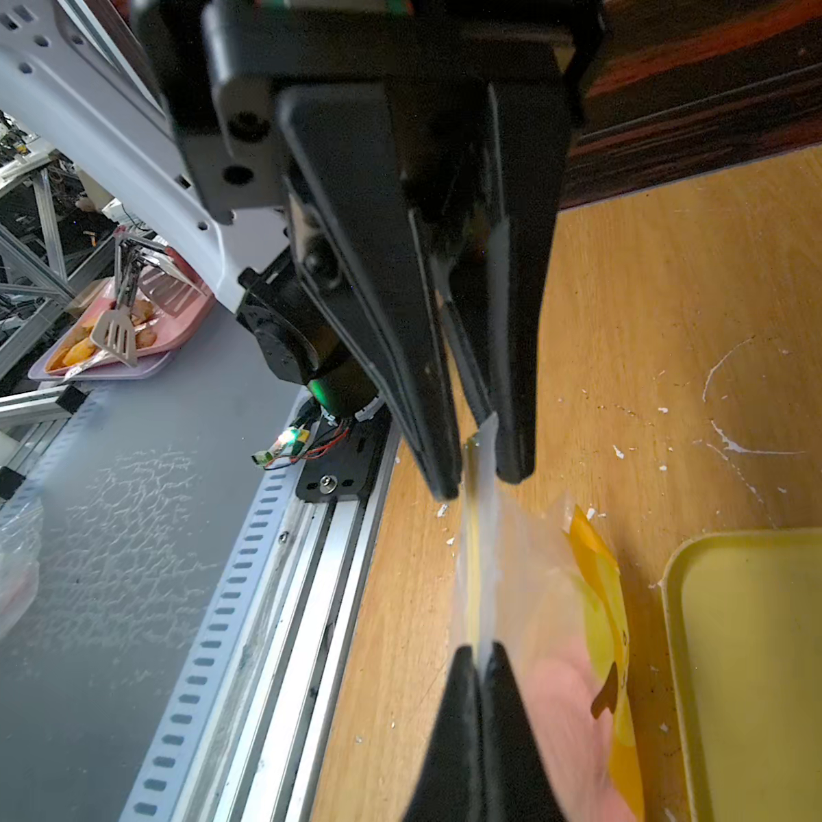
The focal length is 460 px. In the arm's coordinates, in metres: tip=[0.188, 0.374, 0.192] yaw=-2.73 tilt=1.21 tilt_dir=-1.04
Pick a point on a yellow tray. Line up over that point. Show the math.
Yellow tray: at (778, 603)
Spot straight below the gripper: (581, 773)
Gap right in the image ≈ 0.110 m
Gap up in the image ≈ 0.063 m
Image right, in the arm's axes = (cos(yaw), sin(yaw)) = (cos(-2.73), sin(-2.73)) = (-0.916, -0.400)
Image up, in the arm's axes = (-sin(yaw), cos(yaw)) = (0.400, -0.916)
Move = gap right · image right + gap up · image up = 0.110 · (-0.916, -0.400) + 0.063 · (0.400, -0.916) = (-0.076, -0.102) m
Goal = tip + move = (0.188, 0.374) + (-0.076, -0.102) = (0.112, 0.272) m
Length of the move = √((-0.076)² + (-0.102)²) = 0.127 m
Lined up before moving (within 0.02 m)? 0.127 ≥ 0.02, so no
